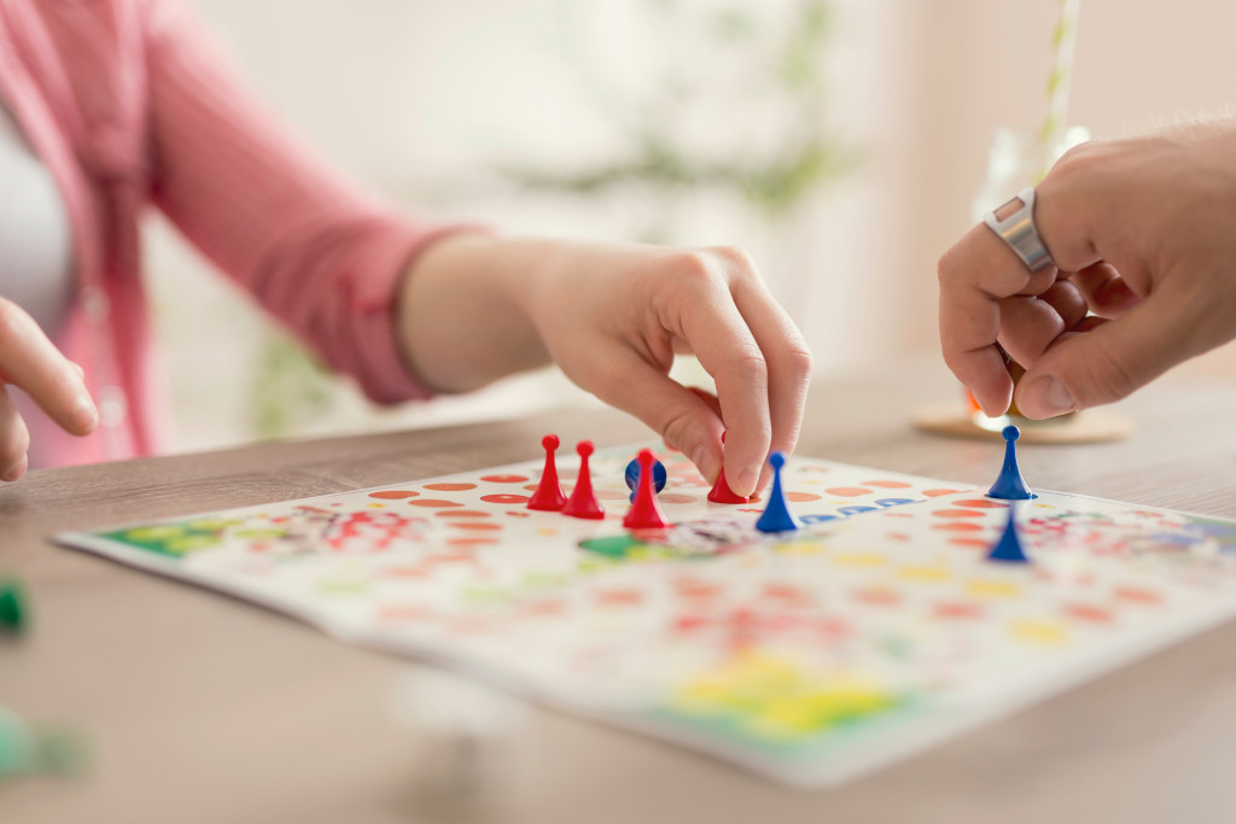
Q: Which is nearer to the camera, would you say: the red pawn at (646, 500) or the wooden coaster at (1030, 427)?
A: It looks like the red pawn is nearer.
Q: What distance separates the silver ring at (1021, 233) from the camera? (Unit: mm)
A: About 555 millimeters from the camera.
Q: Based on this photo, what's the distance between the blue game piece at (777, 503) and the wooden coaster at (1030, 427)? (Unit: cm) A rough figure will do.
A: Best guess: 24 centimeters.
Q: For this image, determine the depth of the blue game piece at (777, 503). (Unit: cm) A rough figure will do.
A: The blue game piece at (777, 503) sits about 53 centimeters away.
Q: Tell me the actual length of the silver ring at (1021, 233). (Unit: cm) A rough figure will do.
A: 2 centimeters end to end.
